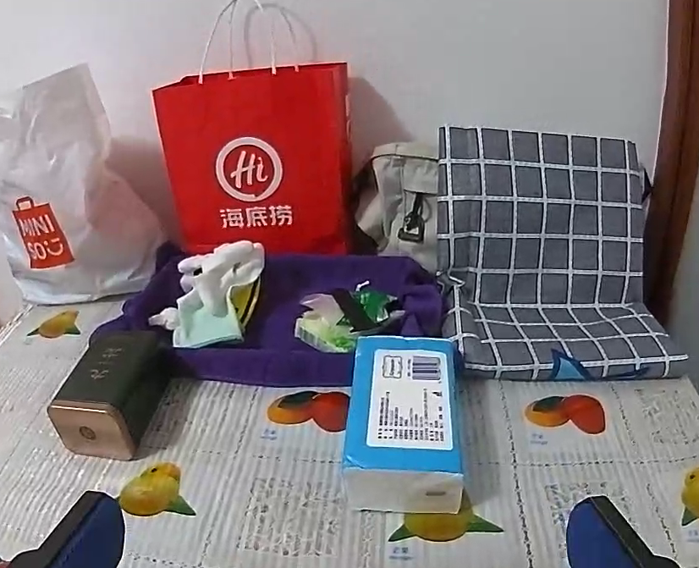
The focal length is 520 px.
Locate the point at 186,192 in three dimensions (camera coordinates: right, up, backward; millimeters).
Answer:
(-214, 124, -663)

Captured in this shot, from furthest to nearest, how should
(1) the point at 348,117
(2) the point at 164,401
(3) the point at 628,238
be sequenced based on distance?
(1) the point at 348,117 → (3) the point at 628,238 → (2) the point at 164,401

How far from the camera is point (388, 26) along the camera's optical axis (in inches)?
25.85

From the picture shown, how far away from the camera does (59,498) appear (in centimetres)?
39.1

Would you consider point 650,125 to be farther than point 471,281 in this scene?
Yes

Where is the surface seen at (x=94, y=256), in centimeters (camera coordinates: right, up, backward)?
(-33.3, 4.4, -62.8)

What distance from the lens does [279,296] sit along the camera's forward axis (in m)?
0.663

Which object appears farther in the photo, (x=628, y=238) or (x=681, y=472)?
(x=628, y=238)

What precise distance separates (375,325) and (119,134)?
1.718 feet

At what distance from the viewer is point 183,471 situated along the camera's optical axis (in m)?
0.426

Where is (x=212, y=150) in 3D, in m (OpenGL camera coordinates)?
(-0.170, 0.171, -0.630)

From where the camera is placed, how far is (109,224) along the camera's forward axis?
624 mm

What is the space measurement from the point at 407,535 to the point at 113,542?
1.030 feet

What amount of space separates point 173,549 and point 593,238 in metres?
0.567

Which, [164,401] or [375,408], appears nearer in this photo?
[375,408]

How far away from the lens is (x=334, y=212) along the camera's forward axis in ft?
2.178

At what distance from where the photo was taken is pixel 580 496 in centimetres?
37.8

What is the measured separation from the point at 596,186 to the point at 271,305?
0.432 m

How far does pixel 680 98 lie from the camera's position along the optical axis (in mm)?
620

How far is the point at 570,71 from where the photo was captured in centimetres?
66.4

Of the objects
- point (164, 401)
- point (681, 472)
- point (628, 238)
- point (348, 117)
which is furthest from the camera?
point (348, 117)

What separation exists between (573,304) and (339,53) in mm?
455

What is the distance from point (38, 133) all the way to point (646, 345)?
745 mm
